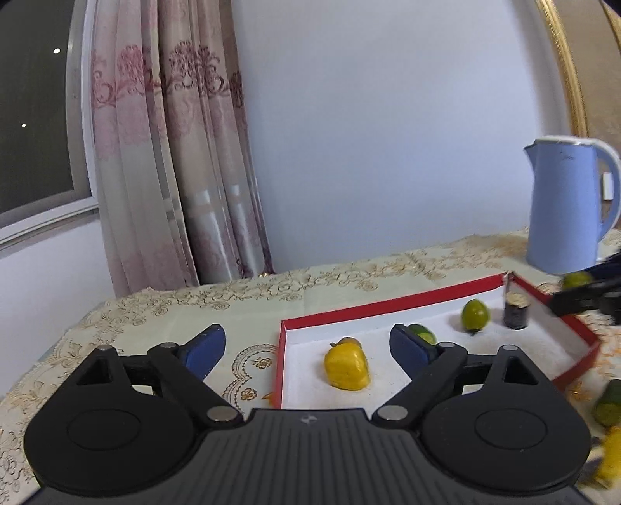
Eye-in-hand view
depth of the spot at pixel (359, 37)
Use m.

0.893 m

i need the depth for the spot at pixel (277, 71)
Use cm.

104.4 cm

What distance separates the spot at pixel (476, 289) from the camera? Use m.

0.337 m

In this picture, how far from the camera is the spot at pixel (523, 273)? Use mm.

391 mm

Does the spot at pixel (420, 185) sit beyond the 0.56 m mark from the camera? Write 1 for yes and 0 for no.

1

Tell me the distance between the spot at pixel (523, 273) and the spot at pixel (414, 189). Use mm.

726 mm

